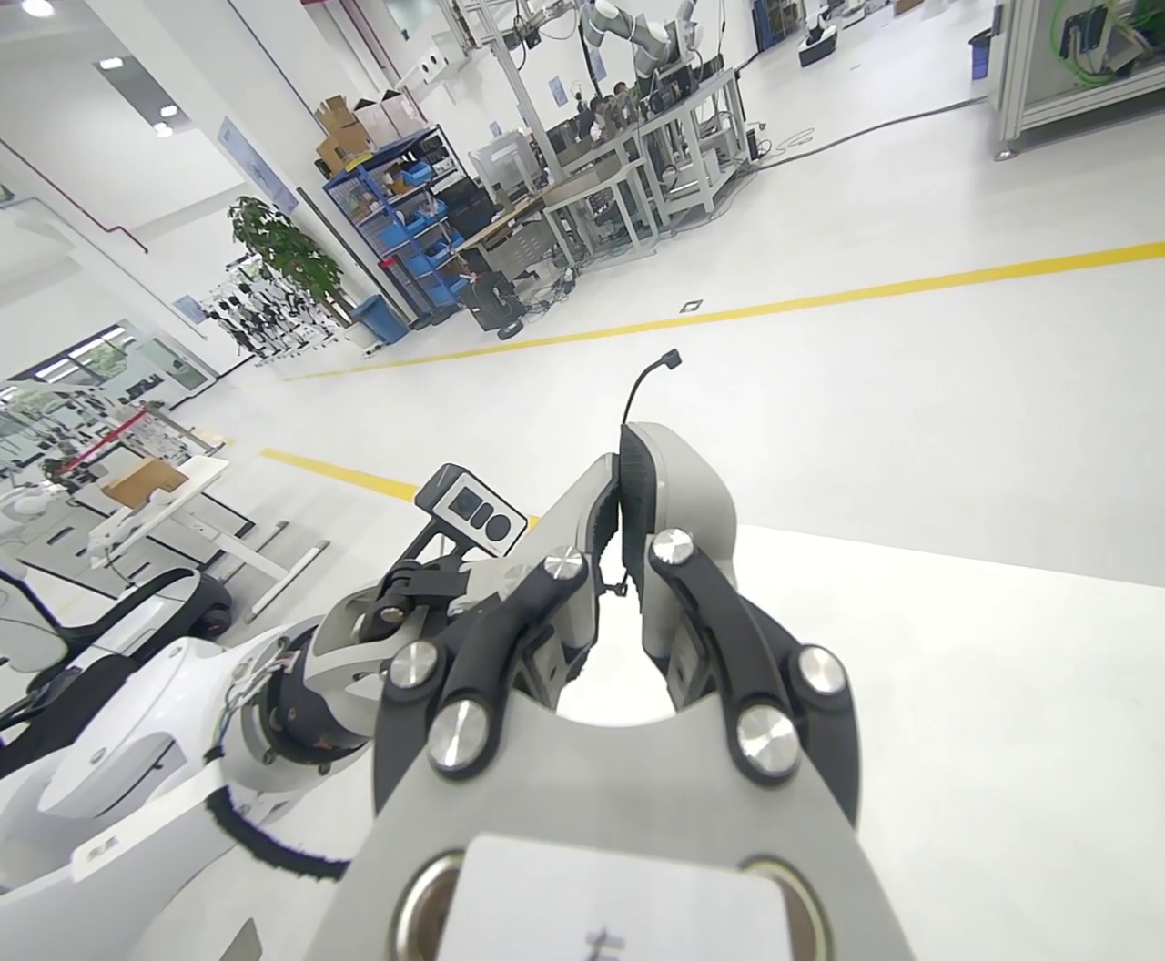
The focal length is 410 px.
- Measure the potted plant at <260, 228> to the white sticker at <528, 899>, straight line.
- 6.00 metres.
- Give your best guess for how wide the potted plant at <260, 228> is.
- 0.53 metres.
